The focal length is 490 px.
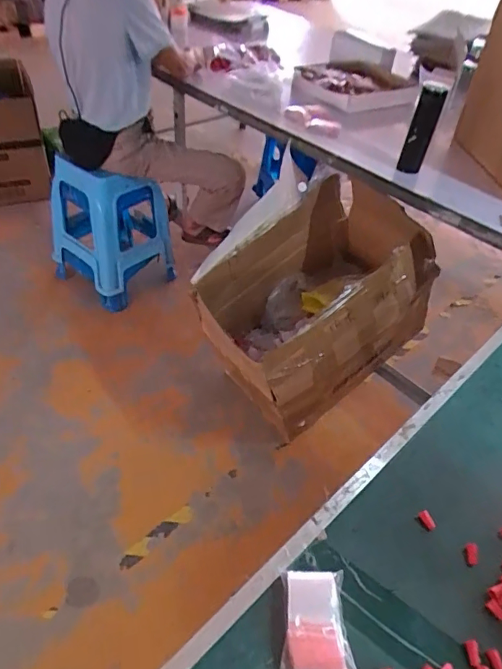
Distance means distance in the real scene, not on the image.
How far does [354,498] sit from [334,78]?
177.3 centimetres

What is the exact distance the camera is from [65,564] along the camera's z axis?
123.5 centimetres

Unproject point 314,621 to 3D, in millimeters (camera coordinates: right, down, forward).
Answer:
(67, 301, 514)

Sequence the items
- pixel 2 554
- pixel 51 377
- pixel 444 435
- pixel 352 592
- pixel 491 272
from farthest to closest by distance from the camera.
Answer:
pixel 491 272
pixel 51 377
pixel 2 554
pixel 444 435
pixel 352 592

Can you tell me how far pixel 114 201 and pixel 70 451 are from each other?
2.926 ft

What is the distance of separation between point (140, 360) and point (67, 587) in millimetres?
845

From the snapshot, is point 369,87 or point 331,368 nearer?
point 331,368

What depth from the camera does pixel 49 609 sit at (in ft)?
3.88

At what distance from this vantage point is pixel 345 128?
168.4 centimetres

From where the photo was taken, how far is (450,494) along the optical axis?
657mm

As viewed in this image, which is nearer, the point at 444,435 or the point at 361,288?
the point at 444,435

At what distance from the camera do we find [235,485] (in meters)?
1.49

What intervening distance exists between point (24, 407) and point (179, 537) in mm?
772

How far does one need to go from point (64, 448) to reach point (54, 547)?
0.36 m

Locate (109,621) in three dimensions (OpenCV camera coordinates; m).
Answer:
(-0.343, 0.695, 1.182)

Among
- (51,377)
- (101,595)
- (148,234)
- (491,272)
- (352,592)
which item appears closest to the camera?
(352,592)

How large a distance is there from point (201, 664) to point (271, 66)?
220.5cm

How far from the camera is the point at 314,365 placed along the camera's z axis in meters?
1.29

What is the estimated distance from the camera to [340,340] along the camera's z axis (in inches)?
51.97

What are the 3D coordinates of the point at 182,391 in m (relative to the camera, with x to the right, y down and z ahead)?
(-0.245, 0.204, 1.739)

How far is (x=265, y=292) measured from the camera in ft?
5.39

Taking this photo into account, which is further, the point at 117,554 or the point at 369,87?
the point at 369,87

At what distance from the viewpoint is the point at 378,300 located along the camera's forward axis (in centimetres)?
132.4
